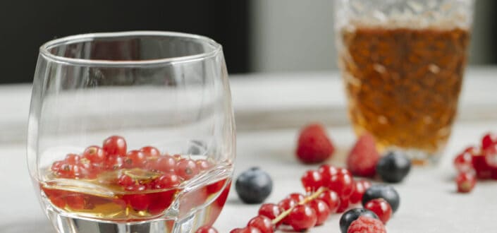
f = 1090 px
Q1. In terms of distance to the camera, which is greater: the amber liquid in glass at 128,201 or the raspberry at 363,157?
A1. The raspberry

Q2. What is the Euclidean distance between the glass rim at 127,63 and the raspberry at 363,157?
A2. 16.4 centimeters

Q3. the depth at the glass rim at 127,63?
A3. 39.7 centimeters

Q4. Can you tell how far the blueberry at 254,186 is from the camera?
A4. 47.8 centimeters

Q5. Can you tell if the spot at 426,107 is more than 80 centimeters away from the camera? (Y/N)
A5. N

